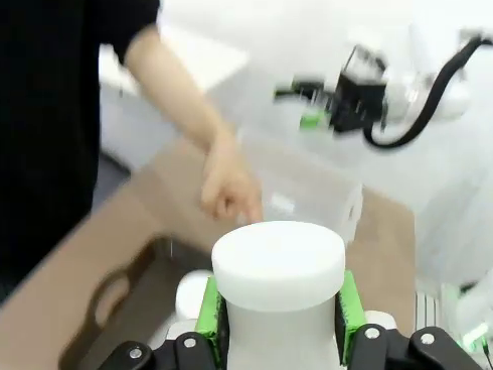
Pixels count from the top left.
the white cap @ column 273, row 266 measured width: 46 mm
